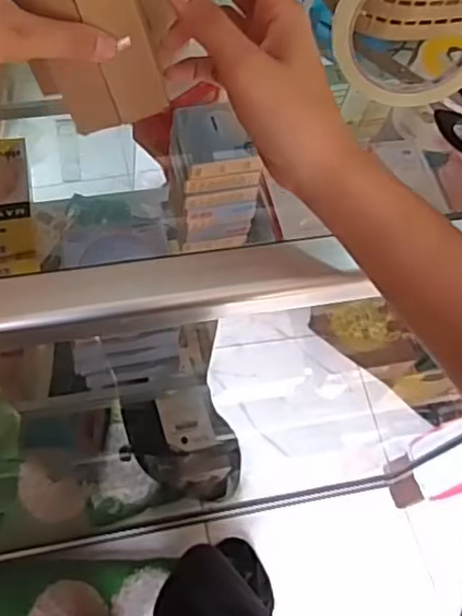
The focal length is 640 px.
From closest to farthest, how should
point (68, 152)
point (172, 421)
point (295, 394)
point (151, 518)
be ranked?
point (172, 421), point (68, 152), point (151, 518), point (295, 394)

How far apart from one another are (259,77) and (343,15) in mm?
146

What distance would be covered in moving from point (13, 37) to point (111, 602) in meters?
1.122

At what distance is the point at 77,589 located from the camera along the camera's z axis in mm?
1184

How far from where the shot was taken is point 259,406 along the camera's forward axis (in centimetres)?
134.3

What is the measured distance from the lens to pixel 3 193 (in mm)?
501

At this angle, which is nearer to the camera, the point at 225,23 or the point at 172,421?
the point at 225,23

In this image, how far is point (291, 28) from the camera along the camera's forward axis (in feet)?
0.929

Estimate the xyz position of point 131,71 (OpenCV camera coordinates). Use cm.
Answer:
(-5.0, -11.9, 30.5)

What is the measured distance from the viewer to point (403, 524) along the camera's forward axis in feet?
4.402

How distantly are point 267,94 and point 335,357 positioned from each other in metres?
1.152

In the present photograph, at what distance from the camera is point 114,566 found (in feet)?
4.076

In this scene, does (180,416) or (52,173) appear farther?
(52,173)

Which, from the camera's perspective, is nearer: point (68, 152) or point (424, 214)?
point (424, 214)

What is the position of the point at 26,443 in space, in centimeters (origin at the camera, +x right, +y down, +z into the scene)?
(-38.2, 24.5, 122.5)

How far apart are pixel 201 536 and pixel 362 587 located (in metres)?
0.314

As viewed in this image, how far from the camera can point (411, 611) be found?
1.326 meters

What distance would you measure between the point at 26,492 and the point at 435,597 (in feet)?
2.469

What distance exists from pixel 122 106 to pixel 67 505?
1067 millimetres

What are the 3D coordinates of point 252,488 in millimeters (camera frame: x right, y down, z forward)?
(33, 319, 1278)

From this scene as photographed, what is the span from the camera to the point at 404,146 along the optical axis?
0.640 metres

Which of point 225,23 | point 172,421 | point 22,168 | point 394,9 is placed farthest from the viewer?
point 172,421

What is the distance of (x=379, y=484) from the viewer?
1302 millimetres
